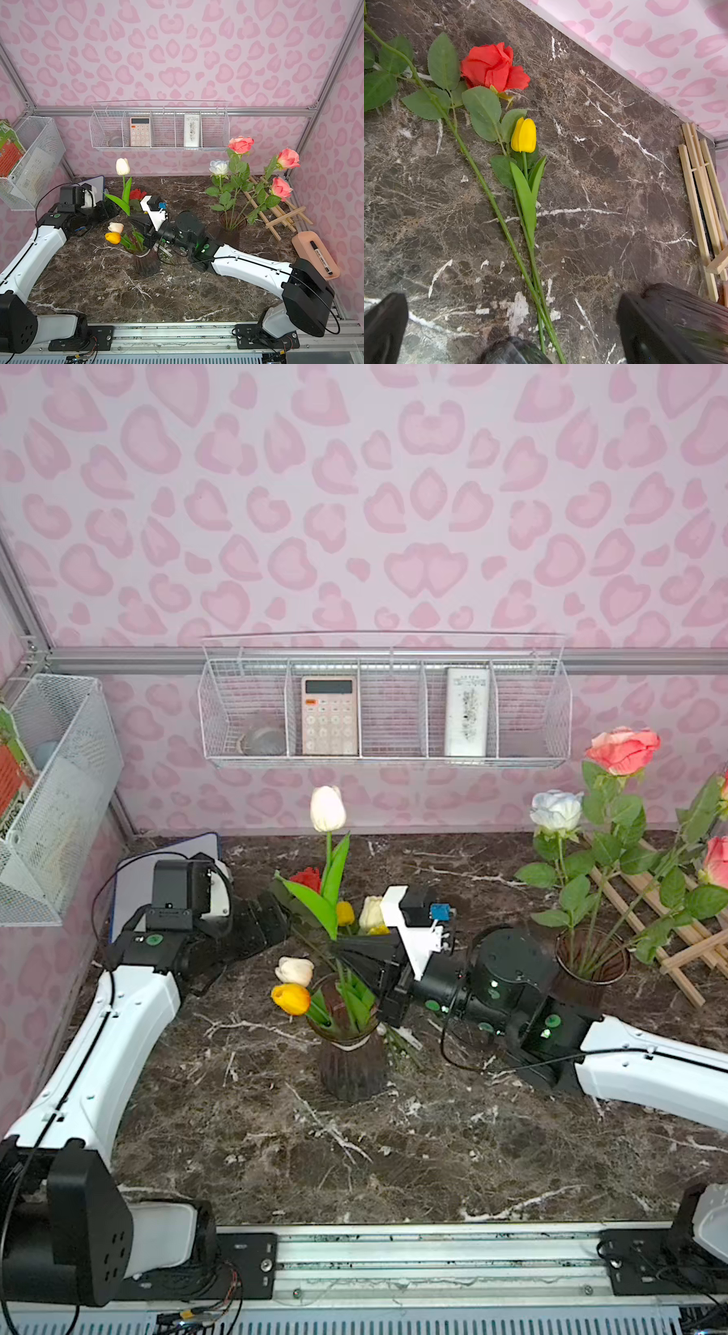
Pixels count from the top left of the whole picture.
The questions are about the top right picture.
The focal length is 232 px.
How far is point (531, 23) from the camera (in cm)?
38.4
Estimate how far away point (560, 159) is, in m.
0.374
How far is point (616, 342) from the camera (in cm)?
38.3
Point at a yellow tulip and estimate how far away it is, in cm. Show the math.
Location: (523, 135)
Endpoints: (521, 152), (527, 118)
Span in pixels = √((527 − 521)² + (152 − 118)²) = 35 px
True span ≈ 4.3 cm
Distance from the camera = focal length × true span / span in pixels = 232 × 4.3 / 35 = 28.5 cm
